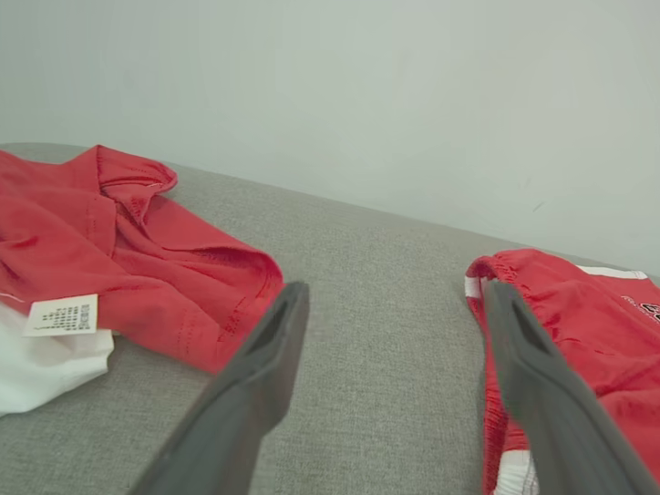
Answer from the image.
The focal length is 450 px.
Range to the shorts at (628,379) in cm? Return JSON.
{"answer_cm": 26.1}
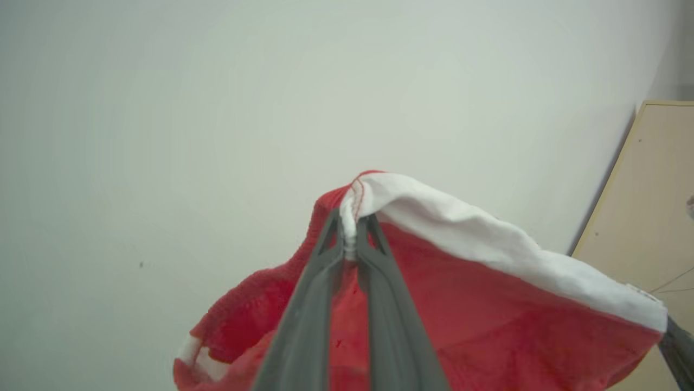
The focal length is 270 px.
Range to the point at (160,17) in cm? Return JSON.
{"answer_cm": 28.4}
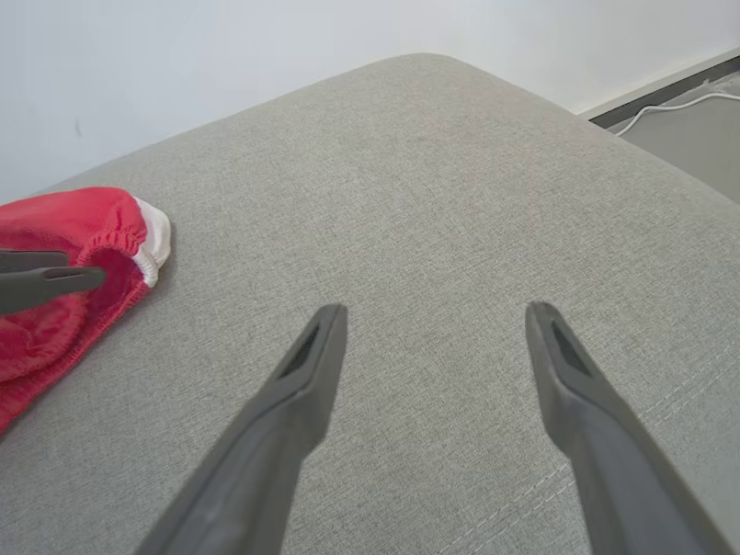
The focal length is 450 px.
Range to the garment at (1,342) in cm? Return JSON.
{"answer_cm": 25.3}
